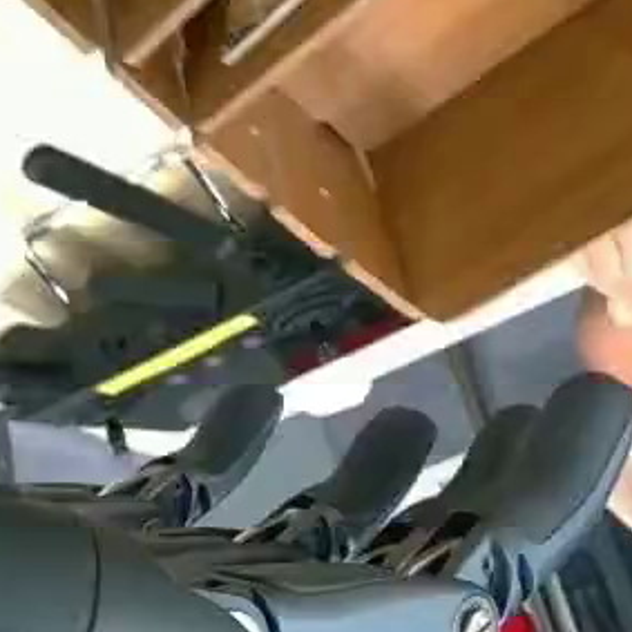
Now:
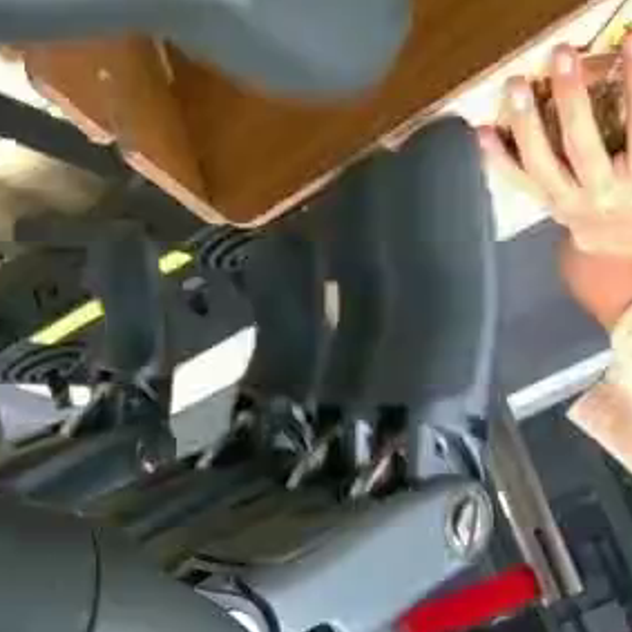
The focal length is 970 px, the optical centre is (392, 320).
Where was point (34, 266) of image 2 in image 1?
[103, 317]
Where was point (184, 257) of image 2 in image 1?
[251, 320]
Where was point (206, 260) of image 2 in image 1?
[271, 322]
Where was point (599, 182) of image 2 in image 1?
out of view
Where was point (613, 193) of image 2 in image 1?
out of view
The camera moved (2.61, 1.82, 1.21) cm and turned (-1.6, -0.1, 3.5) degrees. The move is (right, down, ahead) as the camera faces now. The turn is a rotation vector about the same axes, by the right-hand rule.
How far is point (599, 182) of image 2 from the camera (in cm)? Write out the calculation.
Same point in image 1: out of view, so can't triangulate
Estimated depth ≈ 50.8 cm
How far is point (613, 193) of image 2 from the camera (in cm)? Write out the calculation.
Same point in image 1: out of view, so can't triangulate
Estimated depth ≈ 51.6 cm
